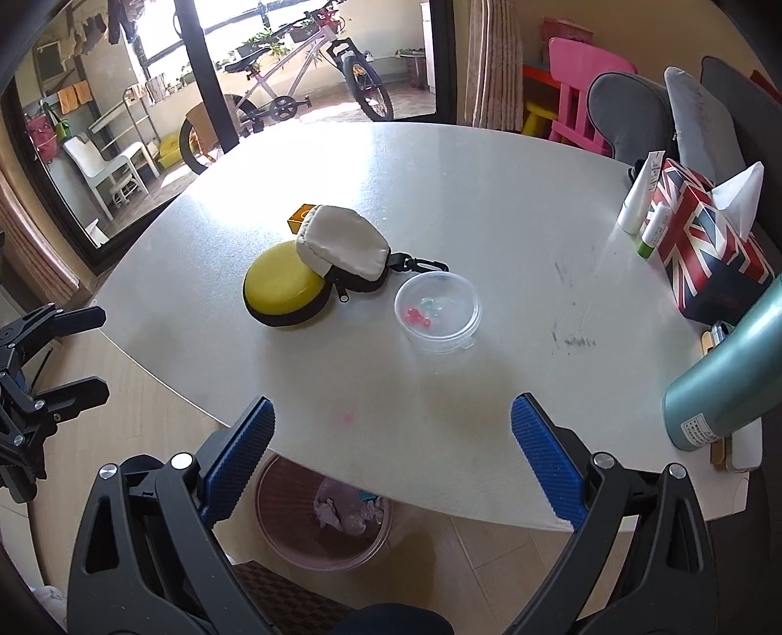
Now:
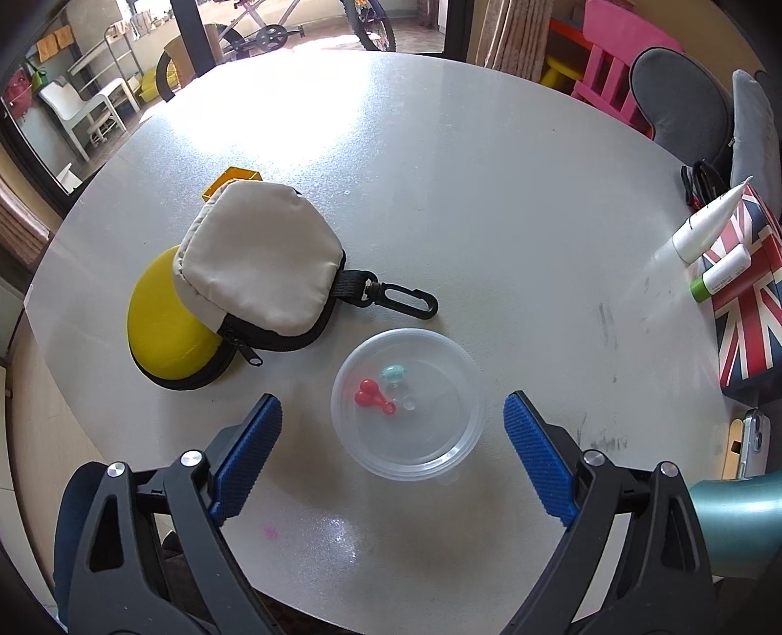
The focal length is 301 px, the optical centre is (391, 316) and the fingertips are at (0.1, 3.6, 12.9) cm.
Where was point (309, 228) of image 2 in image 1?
[368, 231]
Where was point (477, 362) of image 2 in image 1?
[476, 287]
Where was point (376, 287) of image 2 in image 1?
[411, 261]
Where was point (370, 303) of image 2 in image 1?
[408, 270]
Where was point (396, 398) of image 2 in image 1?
[429, 314]
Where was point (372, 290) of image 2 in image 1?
[409, 263]
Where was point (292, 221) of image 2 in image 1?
[358, 227]
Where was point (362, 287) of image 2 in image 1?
[403, 261]
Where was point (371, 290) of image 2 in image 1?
[409, 263]
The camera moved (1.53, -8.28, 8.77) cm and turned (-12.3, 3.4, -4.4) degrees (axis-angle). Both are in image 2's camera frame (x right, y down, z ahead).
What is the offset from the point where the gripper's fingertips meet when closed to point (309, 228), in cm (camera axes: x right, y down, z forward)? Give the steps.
In image 1: (368, 231)
Lens distortion: small
With the camera's turn undone = (368, 231) rotated by (12.3, -3.4, 4.4) degrees = (357, 152)
Disparity in y = 152 - 228 = -76 px
Pixels from centre = 152 - 316 = -164 px
Depth = (focal length × move down - pixels from centre × move ahead) / disparity = (301 × (-8.28) - (-164) × 8.77) / (-76) = (-2492.28 - (-1438.28)) / (-76) = -1054 / (-76) = 13.9 cm
Right of the camera ≈ -3.9 cm
Down from the camera ≈ -4.3 cm
Offset = (right, down, depth) - fingertips = (-3.9, -4.3, 13.9) - (0.1, 3.6, 12.9) = (-4.0, -7.9, 1.0) cm
Would the fingertips close on that exact spot? no
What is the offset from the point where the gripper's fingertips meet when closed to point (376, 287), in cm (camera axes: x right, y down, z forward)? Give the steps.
In image 1: (411, 261)
Lens distortion: small
With the camera's turn undone = (411, 261) rotated by (12.3, -3.4, 4.4) degrees = (401, 192)
Disparity in y = 192 - 287 = -95 px
Pixels from centre = 192 - 316 = -124 px
Depth = (focal length × move down - pixels from centre × move ahead) / disparity = (301 × (-8.28) - (-124) × 8.77) / (-95) = (-2492.28 - (-1087.48)) / (-95) = -1404.8 / (-95) = 14.8 cm
Right of the camera = (x - centre x) × depth / focal length = (376 - 391) × 14.8 / 301 = -0.7 cm
Down from the camera = (y - centre y) × depth / focal length = (287 - 316) × 14.8 / 301 = -1.4 cm
Offset = (right, down, depth) - fingertips = (-0.7, -1.4, 14.8) - (0.1, 3.6, 12.9) = (-0.8, -5.0, 1.9) cm
Would the fingertips close on that exact spot? no
